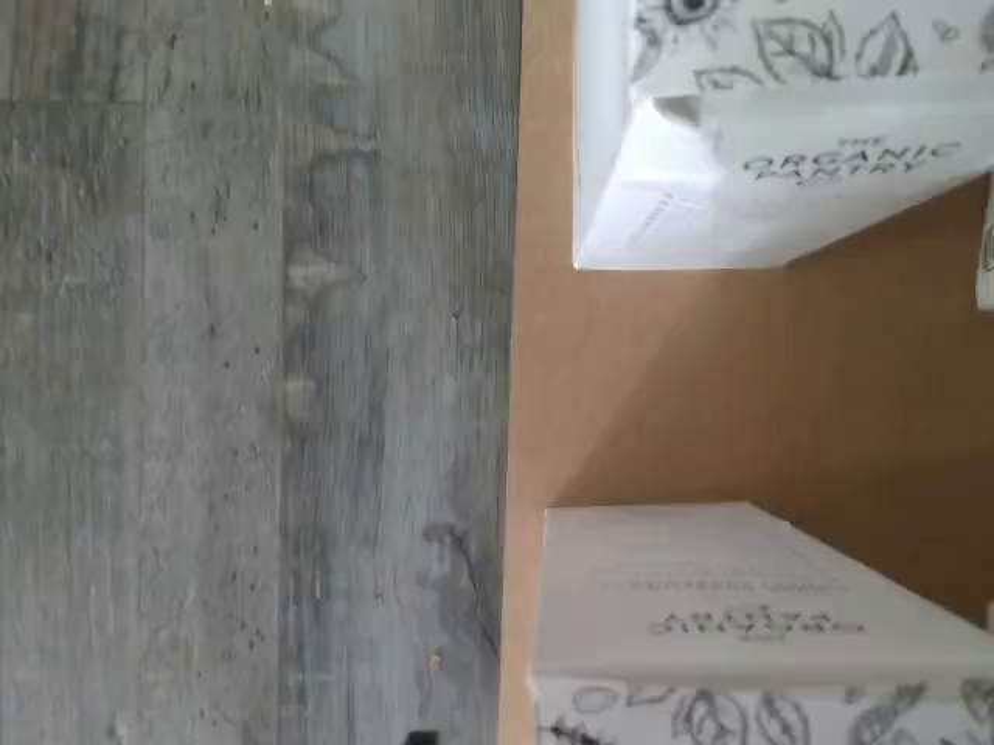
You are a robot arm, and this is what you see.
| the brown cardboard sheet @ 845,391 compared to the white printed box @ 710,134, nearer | The white printed box |
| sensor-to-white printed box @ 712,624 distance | 14 centimeters |
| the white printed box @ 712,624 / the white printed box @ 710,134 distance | 7 centimeters |
